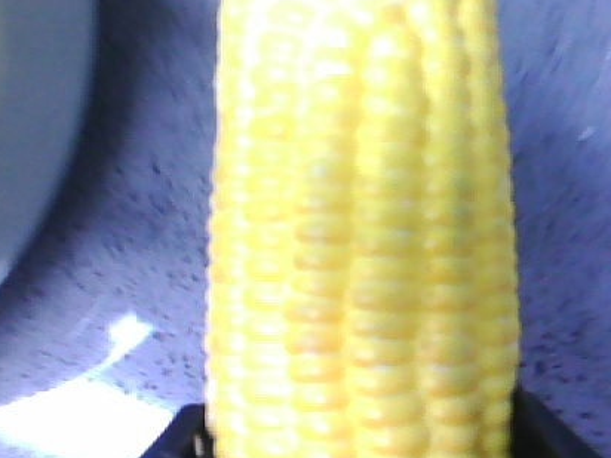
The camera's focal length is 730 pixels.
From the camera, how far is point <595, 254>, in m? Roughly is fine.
Approximately 0.22 m.
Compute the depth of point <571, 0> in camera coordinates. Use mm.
Roughly 232 mm.
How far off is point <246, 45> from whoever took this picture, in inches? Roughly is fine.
Around 4 in.
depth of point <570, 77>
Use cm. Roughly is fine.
Somewhere near 23 cm.
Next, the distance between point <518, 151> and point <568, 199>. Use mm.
roughly 22 mm
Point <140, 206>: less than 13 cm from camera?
nope
